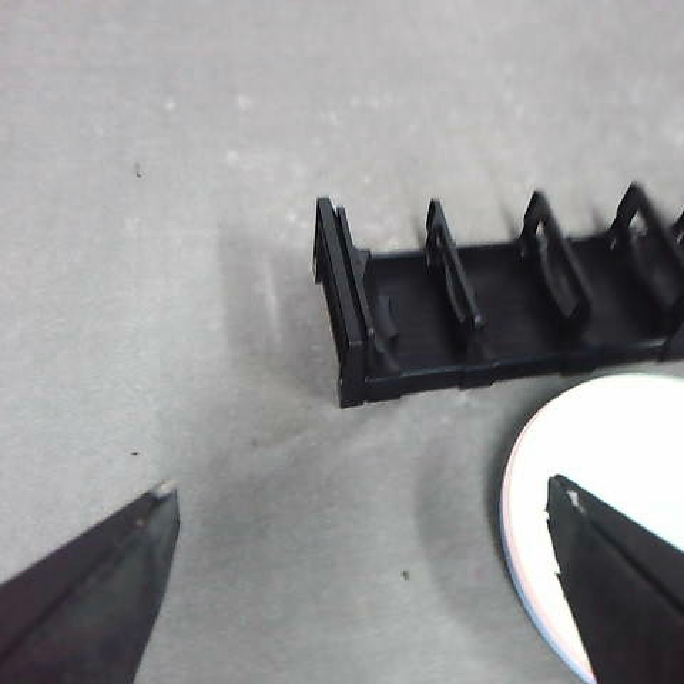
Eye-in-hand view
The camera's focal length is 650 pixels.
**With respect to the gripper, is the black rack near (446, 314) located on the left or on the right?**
right

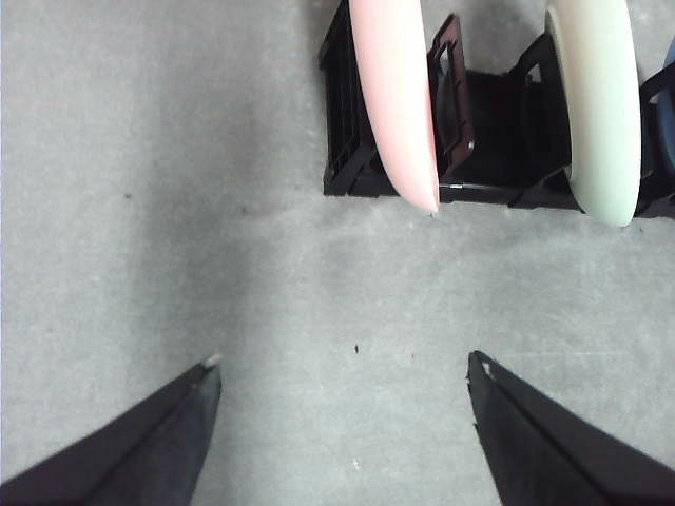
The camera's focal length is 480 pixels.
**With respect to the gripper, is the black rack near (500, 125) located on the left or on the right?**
right

